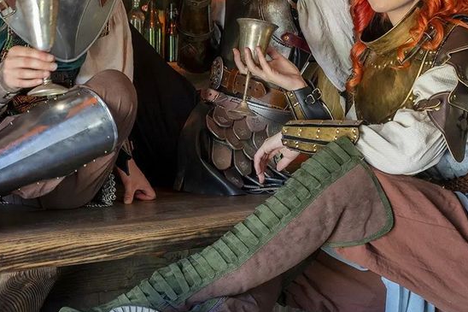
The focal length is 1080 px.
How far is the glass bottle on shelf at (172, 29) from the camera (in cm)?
454.3
